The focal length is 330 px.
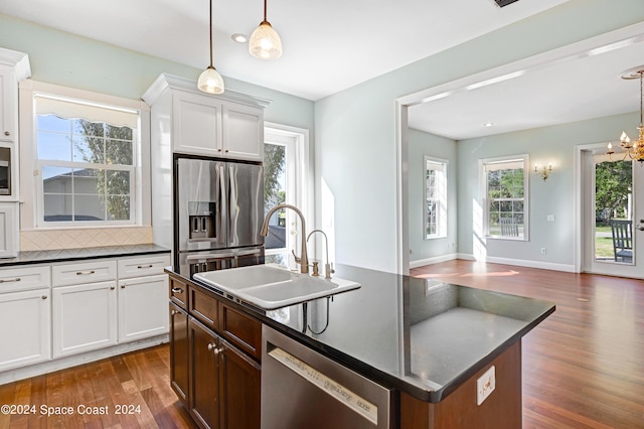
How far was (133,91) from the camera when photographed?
3.29 metres

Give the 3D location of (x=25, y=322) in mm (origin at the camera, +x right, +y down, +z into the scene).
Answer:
(-2134, 779, 2398)

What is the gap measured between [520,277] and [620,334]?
2587 mm

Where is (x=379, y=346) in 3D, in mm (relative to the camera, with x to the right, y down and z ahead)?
(156, 357, 898)

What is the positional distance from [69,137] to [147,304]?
172cm

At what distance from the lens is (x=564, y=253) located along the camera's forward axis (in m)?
6.11

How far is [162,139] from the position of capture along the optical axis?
3145 millimetres

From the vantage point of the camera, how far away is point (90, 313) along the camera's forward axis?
2.66m

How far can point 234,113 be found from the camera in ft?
11.2

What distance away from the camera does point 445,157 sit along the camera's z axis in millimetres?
7324

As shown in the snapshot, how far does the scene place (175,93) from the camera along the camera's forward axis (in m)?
2.98

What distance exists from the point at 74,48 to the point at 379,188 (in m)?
3.26

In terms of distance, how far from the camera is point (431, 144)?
6973 millimetres

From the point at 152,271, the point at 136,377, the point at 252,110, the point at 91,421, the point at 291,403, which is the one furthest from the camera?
the point at 252,110

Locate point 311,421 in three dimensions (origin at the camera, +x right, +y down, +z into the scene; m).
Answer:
(-0.03, 0.64, 1.03)

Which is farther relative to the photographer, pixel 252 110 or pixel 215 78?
pixel 252 110

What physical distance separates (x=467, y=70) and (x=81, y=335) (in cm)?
399

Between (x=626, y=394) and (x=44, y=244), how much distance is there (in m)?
4.53

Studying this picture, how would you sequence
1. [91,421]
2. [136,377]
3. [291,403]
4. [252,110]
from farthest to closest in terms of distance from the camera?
[252,110], [136,377], [91,421], [291,403]

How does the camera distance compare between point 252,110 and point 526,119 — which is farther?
point 526,119

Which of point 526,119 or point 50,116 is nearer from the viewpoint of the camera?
point 50,116

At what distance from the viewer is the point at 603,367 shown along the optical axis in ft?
8.34

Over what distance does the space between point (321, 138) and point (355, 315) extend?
3778mm
